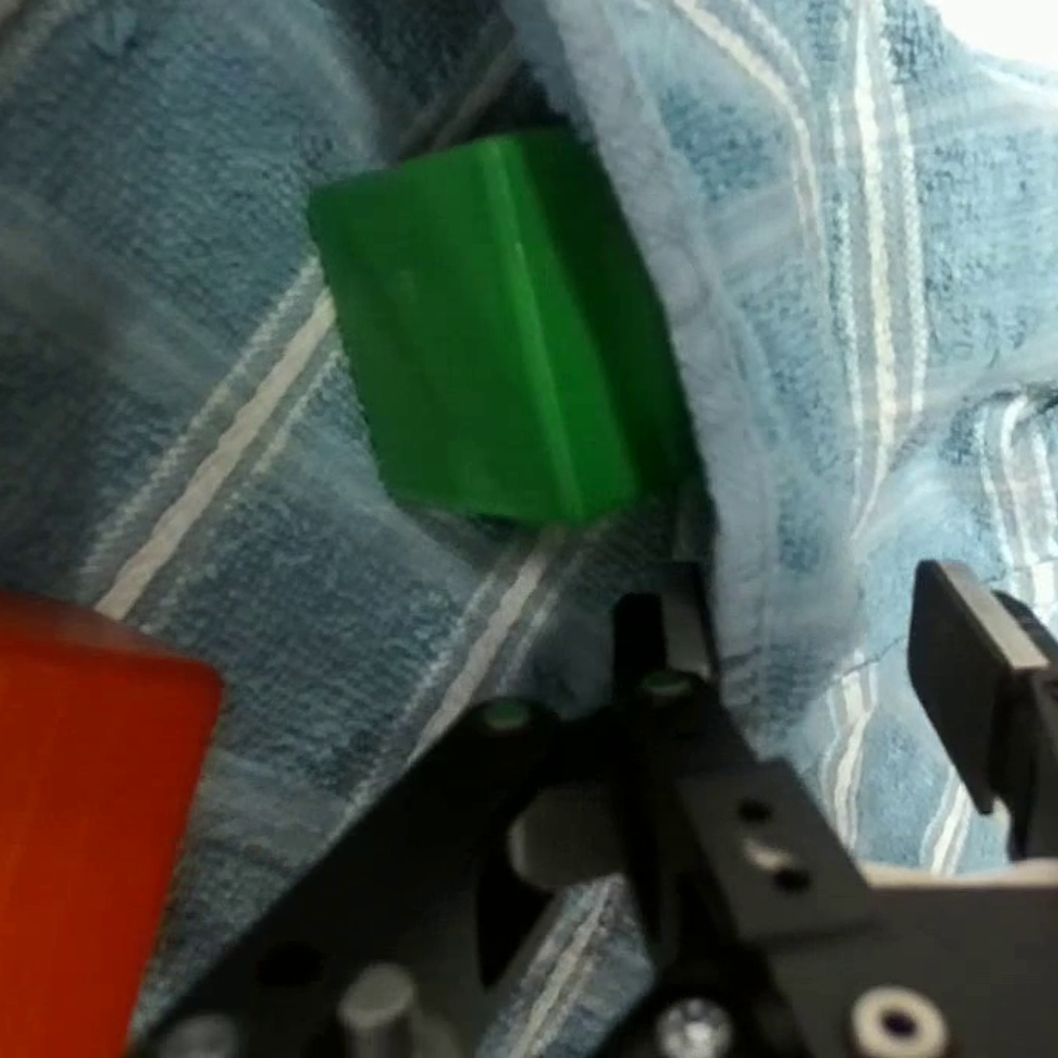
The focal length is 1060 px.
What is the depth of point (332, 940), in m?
0.087
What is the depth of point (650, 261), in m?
0.130
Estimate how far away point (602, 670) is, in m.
0.209
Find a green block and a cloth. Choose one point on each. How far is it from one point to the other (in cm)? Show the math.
Green block: pixel (464, 332), depth ≈ 14.0 cm
Cloth: pixel (782, 363), depth ≈ 14.5 cm
Difference in the image plane ≈ 4.3 cm
Depth difference = 14.5 − 14.0 = 0.5 cm
Distance = √(difference in the image plane² + depth difference²) = √(4.3² + 0.5²) = 4.3 cm
